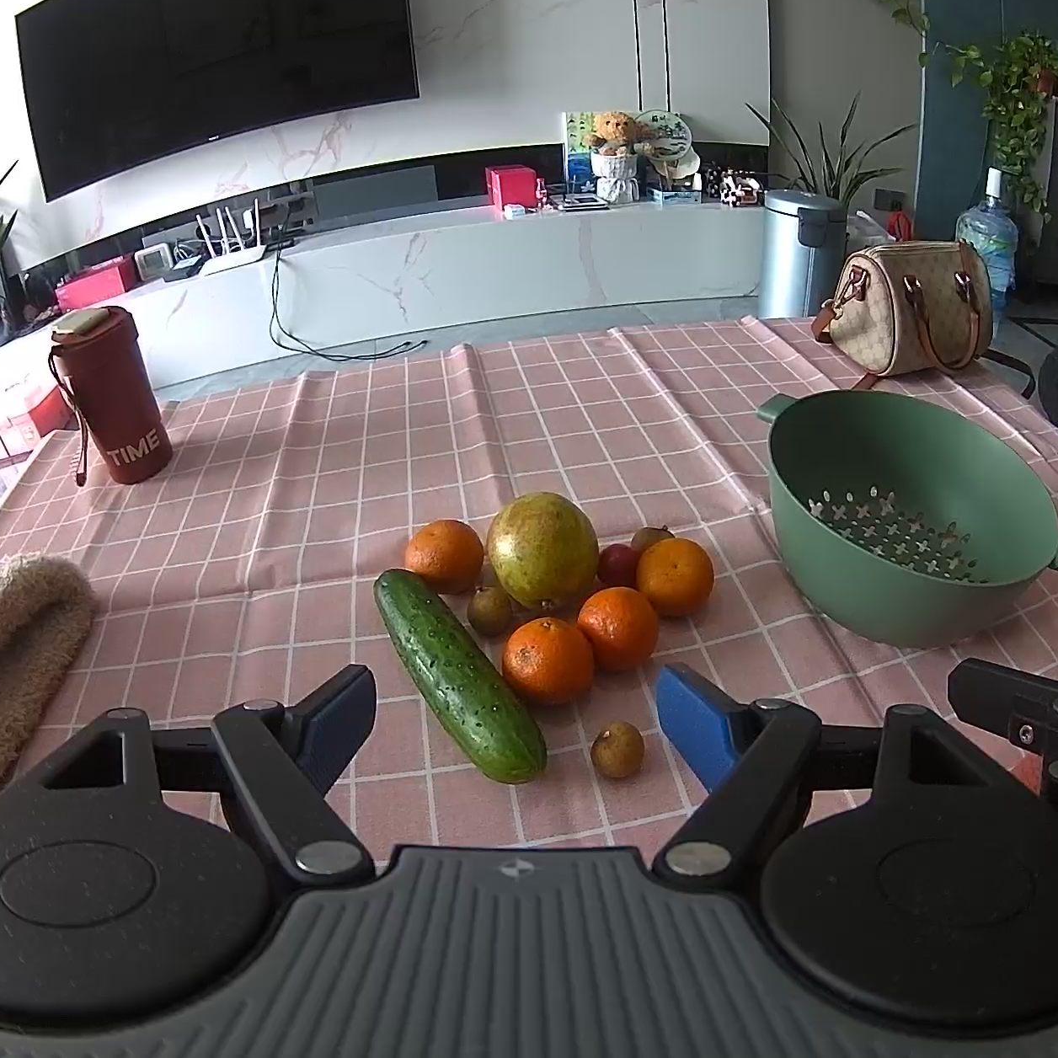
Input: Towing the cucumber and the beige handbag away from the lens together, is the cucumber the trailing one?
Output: yes
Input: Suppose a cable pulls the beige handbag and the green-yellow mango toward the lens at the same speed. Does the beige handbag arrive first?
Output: no
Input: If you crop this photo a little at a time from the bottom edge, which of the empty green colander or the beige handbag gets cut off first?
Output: the empty green colander
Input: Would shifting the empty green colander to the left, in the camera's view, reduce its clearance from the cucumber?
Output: yes
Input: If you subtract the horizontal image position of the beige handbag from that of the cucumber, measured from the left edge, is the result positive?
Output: no
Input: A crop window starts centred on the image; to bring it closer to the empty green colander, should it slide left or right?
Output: right
